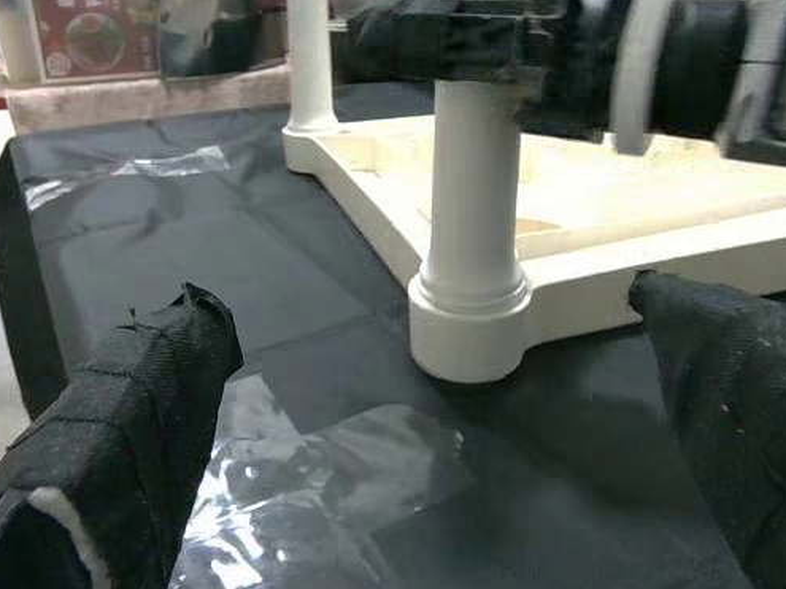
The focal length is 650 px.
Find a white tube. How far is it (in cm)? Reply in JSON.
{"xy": [313, 115], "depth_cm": 57.5}
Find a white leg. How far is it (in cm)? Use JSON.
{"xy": [472, 292], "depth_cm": 27.8}
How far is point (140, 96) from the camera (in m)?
1.091
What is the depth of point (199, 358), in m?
0.086
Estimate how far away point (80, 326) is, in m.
0.351
